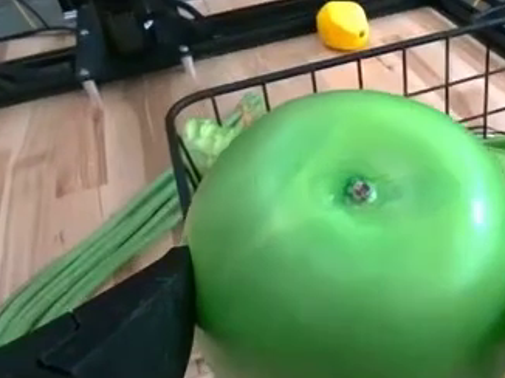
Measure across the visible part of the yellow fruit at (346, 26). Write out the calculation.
Actual size ≈ 5.5 cm
Endpoints: (316, 26), (367, 26)
Size in the image = 367 - 316 = 51 px
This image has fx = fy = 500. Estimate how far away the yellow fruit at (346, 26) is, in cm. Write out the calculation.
Depth = focal length * actual size / size in the image = 500 * 5.5 / 51 = 53.9 cm
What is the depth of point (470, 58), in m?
0.514
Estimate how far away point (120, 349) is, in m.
0.069
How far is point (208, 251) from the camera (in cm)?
9.4
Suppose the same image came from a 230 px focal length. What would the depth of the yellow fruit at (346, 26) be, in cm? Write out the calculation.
Depth = focal length * actual size / size in the image = 230 * 5.5 / 51 = 24.8 cm
